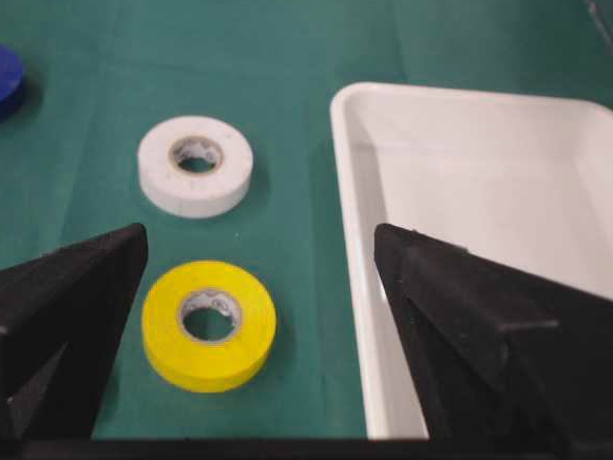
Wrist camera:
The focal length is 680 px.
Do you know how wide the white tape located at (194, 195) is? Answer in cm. About 7.2cm.
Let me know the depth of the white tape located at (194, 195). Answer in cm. About 42.0cm.
